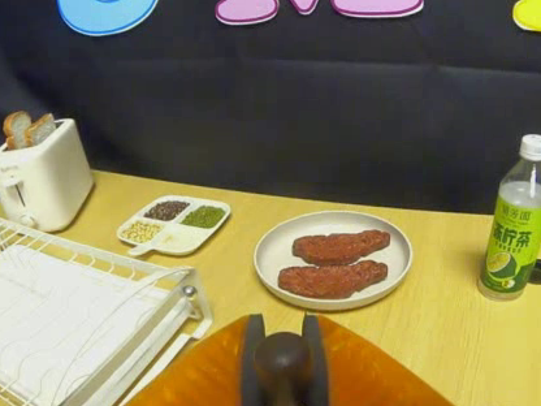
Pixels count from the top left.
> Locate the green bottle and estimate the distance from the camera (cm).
[519, 219], 36.8 centimeters
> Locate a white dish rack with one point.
[37, 312]
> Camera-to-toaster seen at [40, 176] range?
60.9 centimeters.
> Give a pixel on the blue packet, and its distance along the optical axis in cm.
No blue packet visible.
